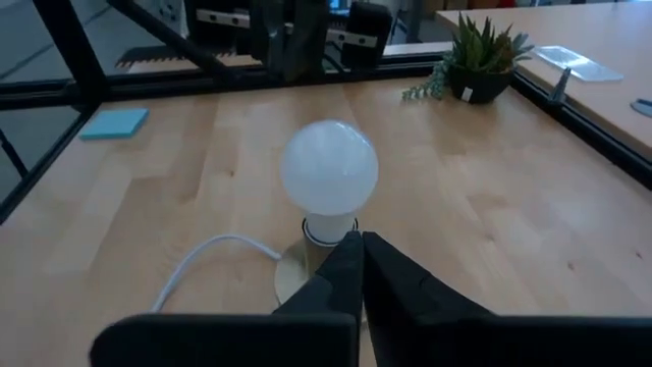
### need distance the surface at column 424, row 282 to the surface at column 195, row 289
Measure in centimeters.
26.9cm

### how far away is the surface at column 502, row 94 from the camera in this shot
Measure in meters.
0.565m

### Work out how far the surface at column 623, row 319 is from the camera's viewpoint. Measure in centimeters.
3.5cm

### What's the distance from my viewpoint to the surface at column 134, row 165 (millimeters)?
428mm

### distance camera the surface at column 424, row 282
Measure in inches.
2.8in

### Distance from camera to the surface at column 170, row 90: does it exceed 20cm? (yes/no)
Yes

